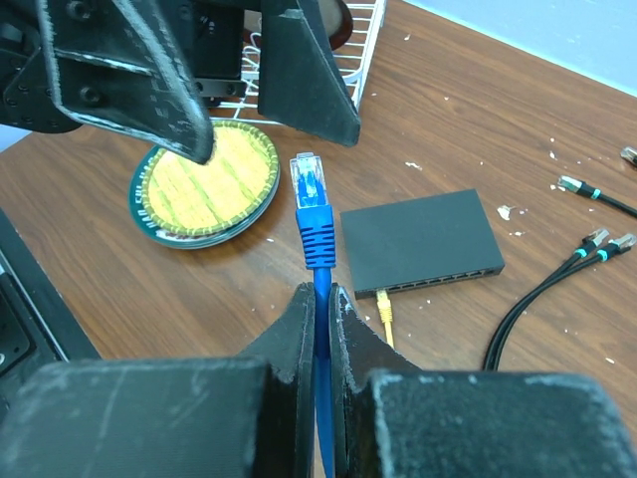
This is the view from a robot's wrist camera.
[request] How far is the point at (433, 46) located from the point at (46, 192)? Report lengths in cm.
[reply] Straight line: 62.2cm.
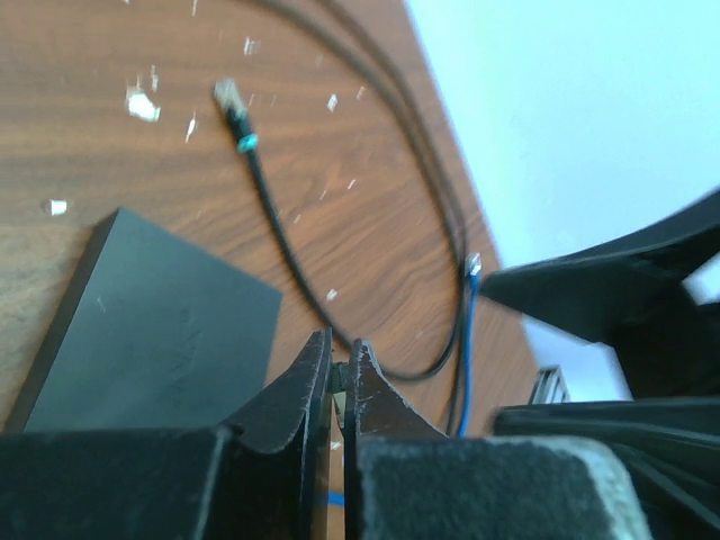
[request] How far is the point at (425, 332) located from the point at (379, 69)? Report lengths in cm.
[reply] Straight line: 29.1cm.
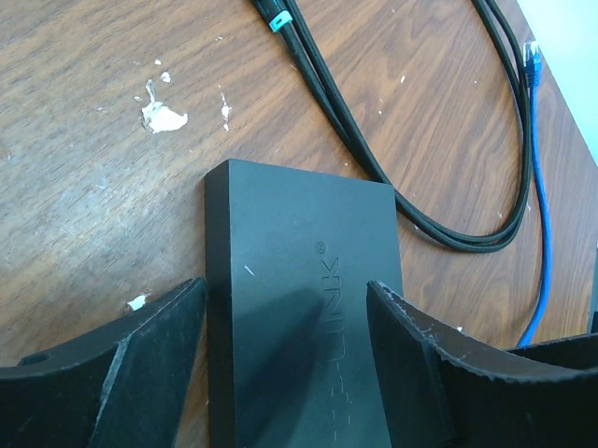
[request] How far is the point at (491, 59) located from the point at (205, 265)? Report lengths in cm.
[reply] Straight line: 36.1cm.
